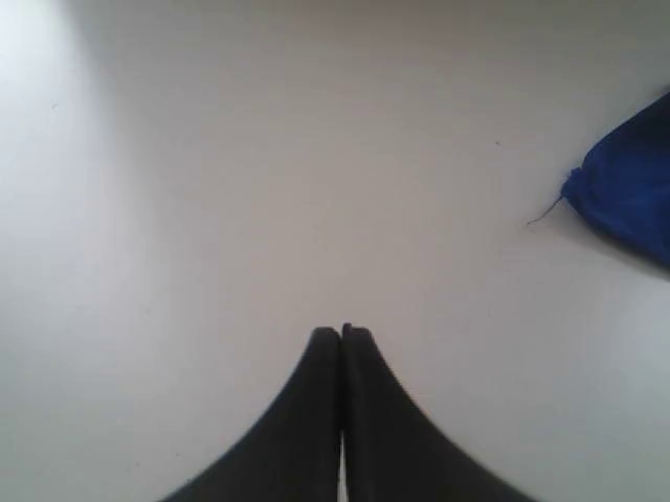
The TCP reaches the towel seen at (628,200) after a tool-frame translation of 18.3cm to the right, 2.6cm down and 21.0cm forward.
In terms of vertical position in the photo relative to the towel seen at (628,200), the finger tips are further down.
